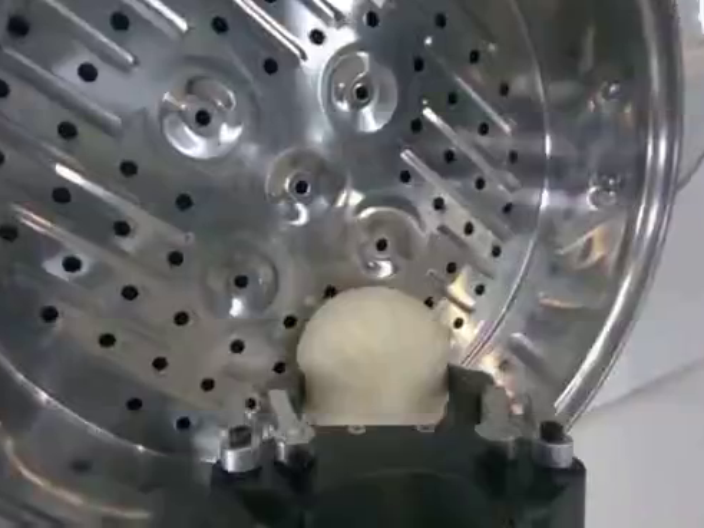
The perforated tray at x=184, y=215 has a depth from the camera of 20.8 centimetres.
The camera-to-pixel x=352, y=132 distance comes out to 22.5 centimetres.
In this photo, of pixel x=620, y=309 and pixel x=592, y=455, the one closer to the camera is pixel x=620, y=309.
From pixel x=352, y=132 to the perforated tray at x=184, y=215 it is 8.5 centimetres.
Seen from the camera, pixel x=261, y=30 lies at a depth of 20.0 centimetres.
